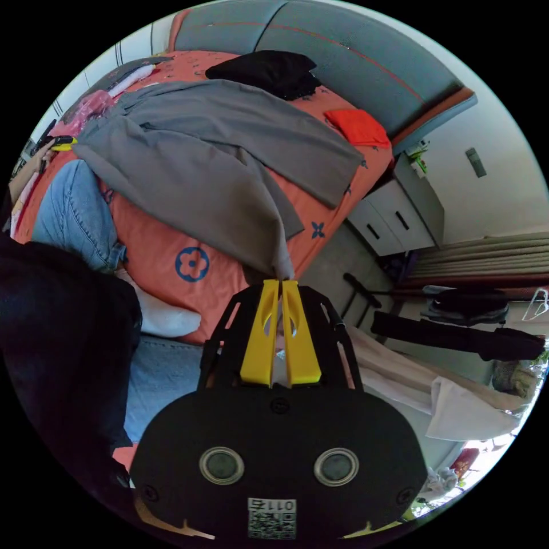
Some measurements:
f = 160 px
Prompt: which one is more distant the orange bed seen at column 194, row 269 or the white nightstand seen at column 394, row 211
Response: The white nightstand.

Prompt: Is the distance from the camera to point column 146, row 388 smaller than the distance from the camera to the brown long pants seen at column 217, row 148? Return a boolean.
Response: True

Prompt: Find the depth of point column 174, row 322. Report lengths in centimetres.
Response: 29 centimetres.

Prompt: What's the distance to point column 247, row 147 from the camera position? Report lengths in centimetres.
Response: 34 centimetres.

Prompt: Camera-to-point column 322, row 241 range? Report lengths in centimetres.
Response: 40 centimetres.

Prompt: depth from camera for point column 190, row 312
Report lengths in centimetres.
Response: 31 centimetres.

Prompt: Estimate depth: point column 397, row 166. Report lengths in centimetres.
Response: 56 centimetres.

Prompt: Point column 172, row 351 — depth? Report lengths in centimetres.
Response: 29 centimetres.

